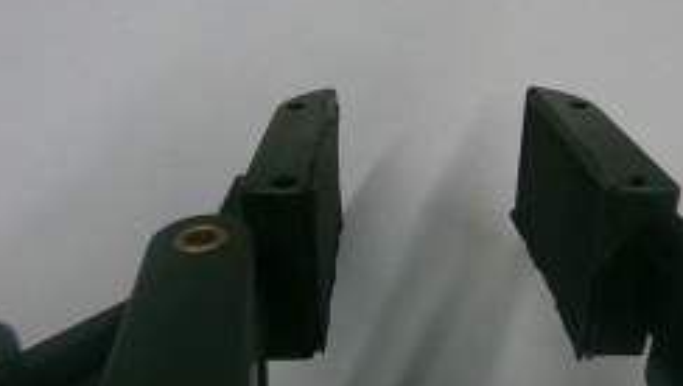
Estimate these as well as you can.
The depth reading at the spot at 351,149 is 12 cm.
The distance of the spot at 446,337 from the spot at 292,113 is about 5 cm.
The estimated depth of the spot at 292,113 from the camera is 10 cm.
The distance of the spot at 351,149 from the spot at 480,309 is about 4 cm.
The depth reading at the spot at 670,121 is 12 cm.
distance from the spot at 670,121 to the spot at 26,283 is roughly 13 cm
